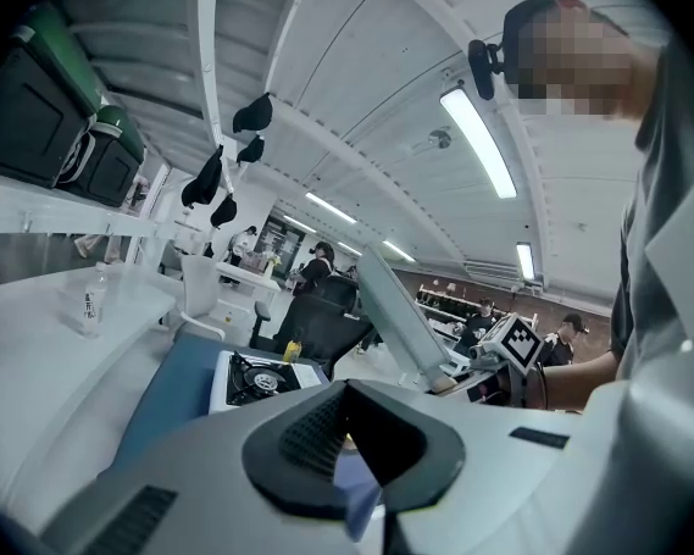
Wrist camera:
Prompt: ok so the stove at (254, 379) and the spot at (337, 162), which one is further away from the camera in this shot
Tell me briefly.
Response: It would be the spot at (337, 162).

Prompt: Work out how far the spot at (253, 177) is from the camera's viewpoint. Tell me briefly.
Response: Its depth is about 4.11 m.

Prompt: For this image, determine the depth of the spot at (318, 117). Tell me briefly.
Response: It's about 1.95 m away.

